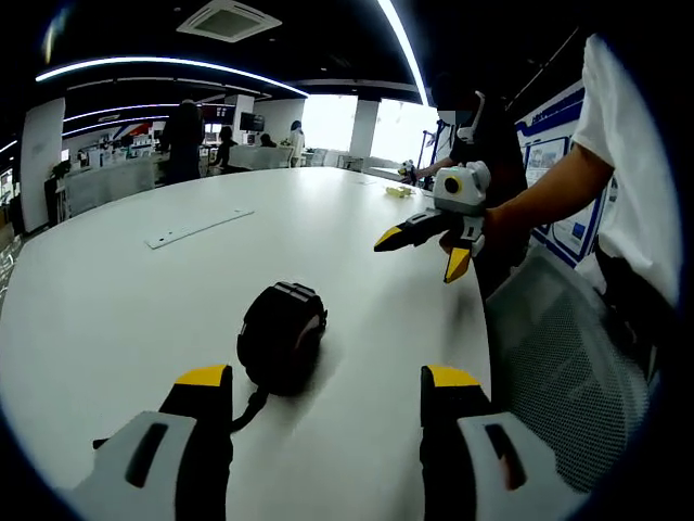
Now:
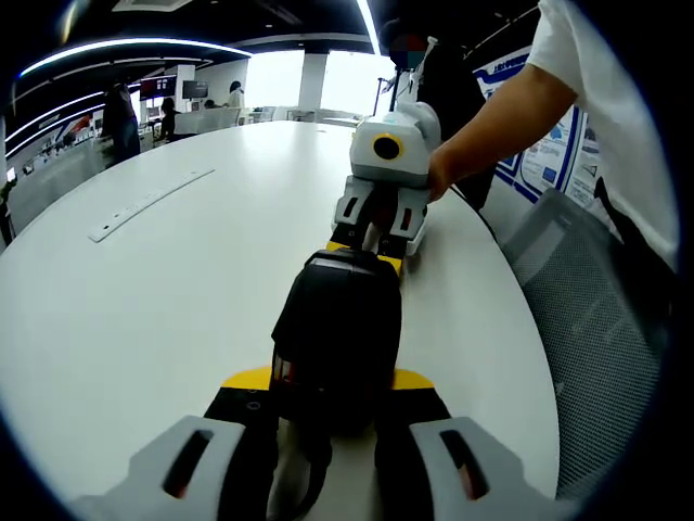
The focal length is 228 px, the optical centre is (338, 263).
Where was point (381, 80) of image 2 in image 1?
[425, 133]
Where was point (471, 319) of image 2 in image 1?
[413, 355]
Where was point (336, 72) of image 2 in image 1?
[386, 120]
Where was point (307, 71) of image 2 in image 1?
[359, 117]
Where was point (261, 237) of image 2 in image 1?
[274, 272]
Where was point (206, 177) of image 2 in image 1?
[247, 217]
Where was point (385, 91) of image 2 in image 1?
[429, 145]
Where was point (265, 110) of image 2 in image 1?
[317, 152]
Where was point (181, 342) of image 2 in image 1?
[203, 323]
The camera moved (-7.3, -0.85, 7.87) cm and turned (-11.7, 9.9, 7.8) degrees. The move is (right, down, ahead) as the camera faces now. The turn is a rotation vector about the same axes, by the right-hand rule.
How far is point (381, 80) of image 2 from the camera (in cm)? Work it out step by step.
Match in image 1: (425, 133)
Lens distortion: too large to triangulate
Depth by eye ≈ 221.4 cm
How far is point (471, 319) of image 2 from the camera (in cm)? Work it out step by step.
Match in image 1: (413, 355)
Lens distortion: too large to triangulate
Depth by eye ≈ 18.5 cm
